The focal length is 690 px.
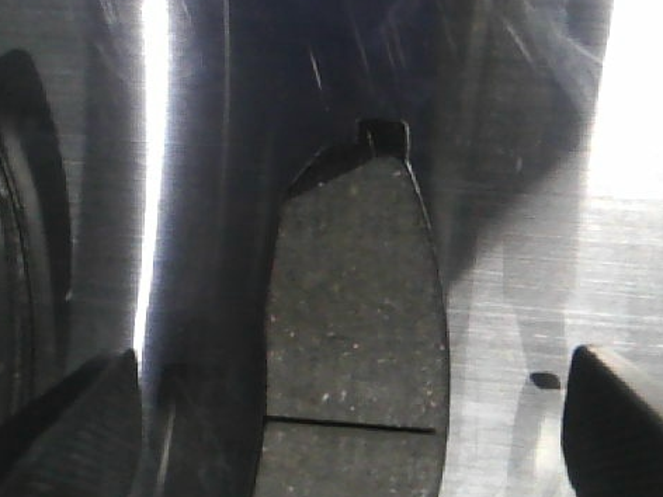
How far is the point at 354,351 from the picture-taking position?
12.8cm

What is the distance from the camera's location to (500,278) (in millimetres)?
137

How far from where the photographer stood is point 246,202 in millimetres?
141

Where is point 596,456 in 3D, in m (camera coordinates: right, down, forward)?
(0.039, 0.031, 0.103)

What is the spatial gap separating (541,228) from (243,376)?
2.63 inches

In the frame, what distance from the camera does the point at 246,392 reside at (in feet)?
0.47

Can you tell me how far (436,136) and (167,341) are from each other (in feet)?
0.22

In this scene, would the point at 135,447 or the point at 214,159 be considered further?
the point at 214,159

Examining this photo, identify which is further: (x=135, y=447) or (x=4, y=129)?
(x=4, y=129)

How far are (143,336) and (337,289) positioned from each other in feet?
0.14

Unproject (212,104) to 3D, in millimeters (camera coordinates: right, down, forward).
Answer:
(-24, -29, 140)

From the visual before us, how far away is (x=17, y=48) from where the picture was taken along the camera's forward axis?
0.14m

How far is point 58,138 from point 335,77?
57 mm

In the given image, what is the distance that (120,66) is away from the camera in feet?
0.46

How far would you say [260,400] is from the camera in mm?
142

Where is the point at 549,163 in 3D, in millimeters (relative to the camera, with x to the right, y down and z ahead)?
(43, -17, 137)

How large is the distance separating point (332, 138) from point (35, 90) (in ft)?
0.20

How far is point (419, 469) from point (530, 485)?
2.6cm

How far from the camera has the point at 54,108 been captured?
14.1 cm

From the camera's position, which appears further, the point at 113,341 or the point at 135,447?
the point at 113,341

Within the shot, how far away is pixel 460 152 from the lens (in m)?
0.14
